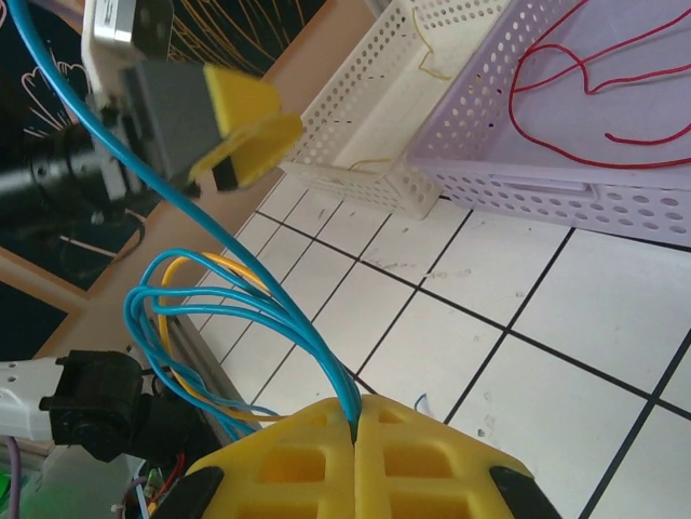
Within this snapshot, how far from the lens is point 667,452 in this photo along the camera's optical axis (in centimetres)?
22.4

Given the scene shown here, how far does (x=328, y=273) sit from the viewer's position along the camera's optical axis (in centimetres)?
49.8

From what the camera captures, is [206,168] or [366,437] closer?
[366,437]

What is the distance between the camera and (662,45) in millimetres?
372

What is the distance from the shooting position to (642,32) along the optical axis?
0.393 meters

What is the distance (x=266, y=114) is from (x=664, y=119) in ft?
1.032

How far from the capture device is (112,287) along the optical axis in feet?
2.299

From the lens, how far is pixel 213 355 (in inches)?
21.89

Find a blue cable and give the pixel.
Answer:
(248,297)

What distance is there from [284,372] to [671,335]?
0.334 meters

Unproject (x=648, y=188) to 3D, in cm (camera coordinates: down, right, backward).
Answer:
(-4.1, 16.5, -22.9)

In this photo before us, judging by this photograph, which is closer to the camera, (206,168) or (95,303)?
(206,168)

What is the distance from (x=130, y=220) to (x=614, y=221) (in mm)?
668

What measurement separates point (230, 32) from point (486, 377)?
676 mm

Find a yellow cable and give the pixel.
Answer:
[164,341]

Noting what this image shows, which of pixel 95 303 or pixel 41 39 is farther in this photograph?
pixel 95 303

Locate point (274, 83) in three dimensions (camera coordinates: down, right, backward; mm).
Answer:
(-323, -126, -762)

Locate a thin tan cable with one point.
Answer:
[424,45]

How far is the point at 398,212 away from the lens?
46.0cm

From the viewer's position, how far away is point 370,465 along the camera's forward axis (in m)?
0.064
